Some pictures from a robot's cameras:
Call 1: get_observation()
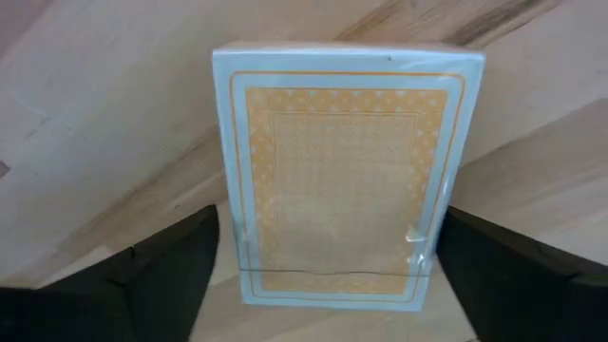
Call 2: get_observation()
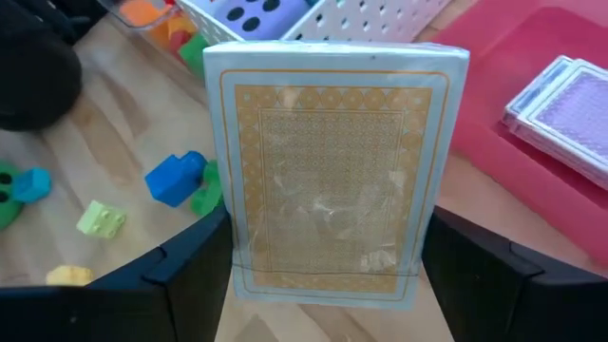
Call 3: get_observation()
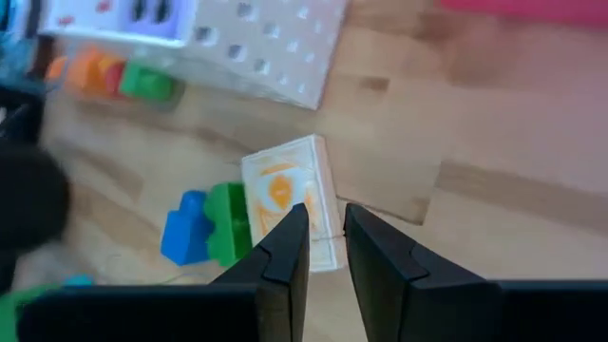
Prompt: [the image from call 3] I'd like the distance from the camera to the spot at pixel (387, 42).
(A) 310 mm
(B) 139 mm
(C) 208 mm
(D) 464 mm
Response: C

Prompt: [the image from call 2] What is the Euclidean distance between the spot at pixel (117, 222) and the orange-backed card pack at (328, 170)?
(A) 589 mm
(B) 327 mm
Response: B

